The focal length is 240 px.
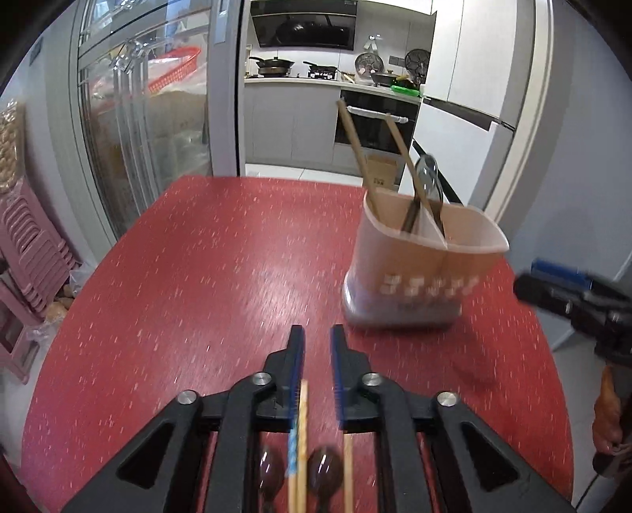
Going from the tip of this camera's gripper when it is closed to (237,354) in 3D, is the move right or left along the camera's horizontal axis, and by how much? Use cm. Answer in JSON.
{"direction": "left", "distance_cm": 8.2}

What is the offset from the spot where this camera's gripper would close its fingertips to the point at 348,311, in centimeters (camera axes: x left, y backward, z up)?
(-3.3, -13.4, -1.1)

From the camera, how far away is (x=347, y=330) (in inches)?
10.31

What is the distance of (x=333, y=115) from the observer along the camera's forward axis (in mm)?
1550

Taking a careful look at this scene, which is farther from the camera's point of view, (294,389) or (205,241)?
(205,241)

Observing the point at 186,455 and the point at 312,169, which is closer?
the point at 186,455

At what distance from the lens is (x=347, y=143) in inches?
66.82

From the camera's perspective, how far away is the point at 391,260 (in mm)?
194

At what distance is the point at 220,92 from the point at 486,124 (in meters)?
0.65

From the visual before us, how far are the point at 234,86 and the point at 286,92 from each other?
1437 millimetres

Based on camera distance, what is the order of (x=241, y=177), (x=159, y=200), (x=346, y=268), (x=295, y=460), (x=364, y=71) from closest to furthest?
1. (x=295, y=460)
2. (x=346, y=268)
3. (x=159, y=200)
4. (x=241, y=177)
5. (x=364, y=71)

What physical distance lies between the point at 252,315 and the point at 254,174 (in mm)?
1756

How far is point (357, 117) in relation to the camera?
153.2cm

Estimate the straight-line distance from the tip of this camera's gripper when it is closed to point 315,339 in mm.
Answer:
126

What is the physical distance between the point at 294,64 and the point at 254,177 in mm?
1791

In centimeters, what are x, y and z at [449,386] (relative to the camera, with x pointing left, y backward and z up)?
(-14.2, -21.5, -12.7)

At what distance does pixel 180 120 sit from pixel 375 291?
2.353 feet

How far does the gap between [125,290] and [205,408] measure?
304mm

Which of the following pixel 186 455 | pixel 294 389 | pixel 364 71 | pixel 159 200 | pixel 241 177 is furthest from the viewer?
pixel 364 71

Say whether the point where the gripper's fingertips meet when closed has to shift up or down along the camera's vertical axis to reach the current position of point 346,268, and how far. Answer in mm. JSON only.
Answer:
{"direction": "up", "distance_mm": 36}

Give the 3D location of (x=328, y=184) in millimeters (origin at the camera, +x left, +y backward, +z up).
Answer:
(-23, -520, 189)

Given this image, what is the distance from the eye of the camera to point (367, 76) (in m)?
1.61

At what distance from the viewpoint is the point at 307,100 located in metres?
1.49

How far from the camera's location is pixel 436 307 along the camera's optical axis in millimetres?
248

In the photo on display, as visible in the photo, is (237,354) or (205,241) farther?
(205,241)

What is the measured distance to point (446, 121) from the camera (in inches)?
27.93

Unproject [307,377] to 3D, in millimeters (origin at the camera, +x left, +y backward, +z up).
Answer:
(10, -219, -104)
